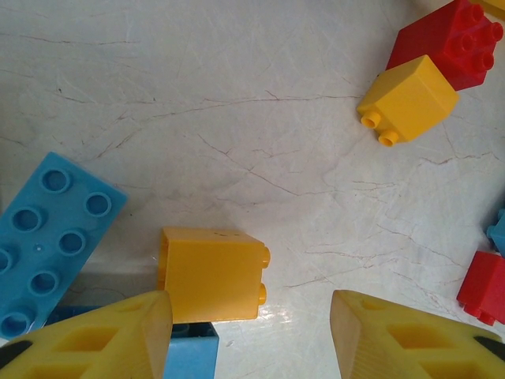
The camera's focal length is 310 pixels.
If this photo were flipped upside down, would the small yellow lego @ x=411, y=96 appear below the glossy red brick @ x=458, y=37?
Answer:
no
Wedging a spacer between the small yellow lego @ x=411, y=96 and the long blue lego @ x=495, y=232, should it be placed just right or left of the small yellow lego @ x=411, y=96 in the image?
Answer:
right
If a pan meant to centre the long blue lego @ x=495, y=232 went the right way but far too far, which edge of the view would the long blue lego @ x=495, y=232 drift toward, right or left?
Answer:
left
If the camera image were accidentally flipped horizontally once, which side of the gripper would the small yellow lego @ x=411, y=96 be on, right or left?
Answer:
left
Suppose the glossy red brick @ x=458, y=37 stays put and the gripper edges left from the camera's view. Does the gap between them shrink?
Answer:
no
